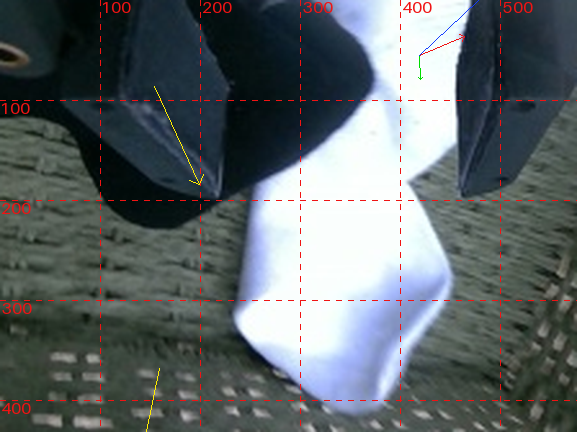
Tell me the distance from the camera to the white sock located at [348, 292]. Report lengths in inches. ~8.4 inches.
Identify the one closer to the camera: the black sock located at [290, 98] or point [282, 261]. The black sock located at [290, 98].
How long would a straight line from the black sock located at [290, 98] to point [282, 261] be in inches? ~2.8 inches.
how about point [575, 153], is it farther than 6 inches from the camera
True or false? True.
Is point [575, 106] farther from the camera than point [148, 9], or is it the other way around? Point [575, 106].
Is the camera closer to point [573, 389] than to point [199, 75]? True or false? False.
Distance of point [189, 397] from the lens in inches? ~7.6 inches.
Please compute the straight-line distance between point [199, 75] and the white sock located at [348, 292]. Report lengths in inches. ~5.3 inches.
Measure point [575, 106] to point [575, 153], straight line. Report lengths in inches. ~0.8 inches.
